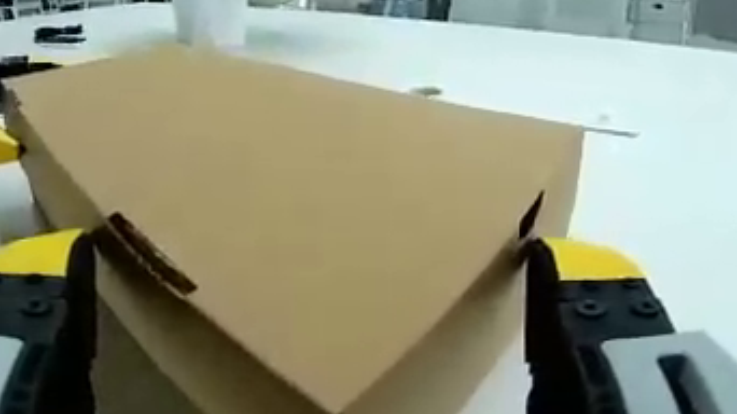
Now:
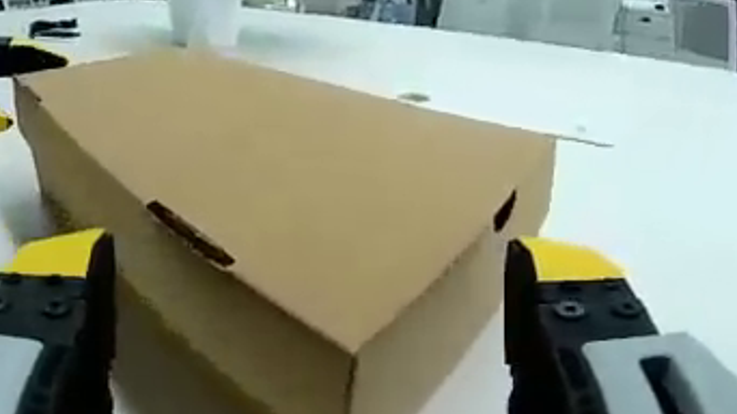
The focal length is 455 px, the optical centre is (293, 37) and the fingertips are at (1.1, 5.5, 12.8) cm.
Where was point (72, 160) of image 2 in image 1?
[47, 172]
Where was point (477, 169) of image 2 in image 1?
[500, 166]
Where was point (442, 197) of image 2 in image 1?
[461, 200]
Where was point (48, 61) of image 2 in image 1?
[39, 65]
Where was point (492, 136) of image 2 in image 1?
[515, 130]
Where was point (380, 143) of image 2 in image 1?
[392, 142]
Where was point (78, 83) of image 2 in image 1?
[65, 85]
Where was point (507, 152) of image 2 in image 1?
[533, 147]
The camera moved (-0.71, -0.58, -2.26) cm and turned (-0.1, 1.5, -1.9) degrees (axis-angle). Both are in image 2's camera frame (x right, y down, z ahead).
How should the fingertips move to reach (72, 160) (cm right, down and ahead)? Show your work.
Match in image 1: (47, 172)
Lens distortion: too large to triangulate
Estimated depth: about 19.1 cm
Right of the camera: about -10.5 cm
Down from the camera: about 5.8 cm
From the fingertips = (right, down, depth) - fingertips = (-10.5, 5.8, 19.1) - (1.1, 5.5, 12.8) = (-11.6, 0.3, 6.3) cm
Between the fingers? no
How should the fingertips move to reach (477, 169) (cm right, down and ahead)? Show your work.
Match in image 1: (500, 166)
Lens distortion: too large to triangulate
Estimated depth: about 15.9 cm
Right of the camera: about 7.1 cm
Down from the camera: about 5.1 cm
From the fingertips = (right, down, depth) - fingertips = (7.1, 5.1, 15.9) - (1.1, 5.5, 12.8) = (6.0, -0.4, 3.1) cm
Between the fingers? no
